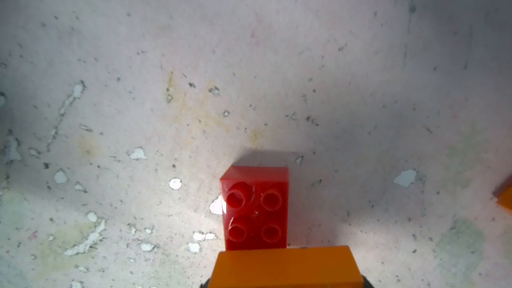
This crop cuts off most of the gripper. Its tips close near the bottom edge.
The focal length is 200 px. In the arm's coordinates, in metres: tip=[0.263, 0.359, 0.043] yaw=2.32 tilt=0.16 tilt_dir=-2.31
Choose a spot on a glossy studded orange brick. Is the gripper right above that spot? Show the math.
Glossy studded orange brick: at (286, 271)
Going straight down, the gripper lands at: (282, 283)
Offset right in the image ~ 0.002 m
Offset up in the image ~ 0.014 m
Image right, in the arm's axes = (cos(yaw), sin(yaw)) = (cos(2.32), sin(2.32)) = (-0.681, 0.732)
Image up, in the arm's axes = (-sin(yaw), cos(yaw)) = (-0.732, -0.681)
Move = offset right * image right + offset up * image up = 0.002 * (-0.681, 0.732) + 0.014 * (-0.732, -0.681) = (-0.012, -0.008) m
Goal = tip + move = (0.263, 0.359) + (-0.012, -0.008) = (0.251, 0.351) m
Distance to move = sqrt((-0.012)**2 + (-0.008)**2) = 0.014 m
Lined up (within 0.02 m)? 0.014 < 0.02, so yes
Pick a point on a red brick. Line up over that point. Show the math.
Red brick: at (256, 209)
Going straight down, the gripper lands at: (282, 283)
Offset right in the image ~ -0.012 m
Offset up in the image ~ 0.034 m
Image right, in the arm's axes = (cos(yaw), sin(yaw)) = (cos(2.32), sin(2.32)) = (-0.681, 0.732)
Image up, in the arm's axes = (-sin(yaw), cos(yaw)) = (-0.732, -0.681)
Move = offset right * image right + offset up * image up = -0.012 * (-0.681, 0.732) + 0.034 * (-0.732, -0.681) = (-0.017, -0.032) m
Goal = tip + move = (0.263, 0.359) + (-0.017, -0.032) = (0.246, 0.327) m
Distance to move = sqrt((-0.017)**2 + (-0.032)**2) = 0.036 m
Lined up before the move (within 0.02 m)? 0.036 >= 0.02, so no
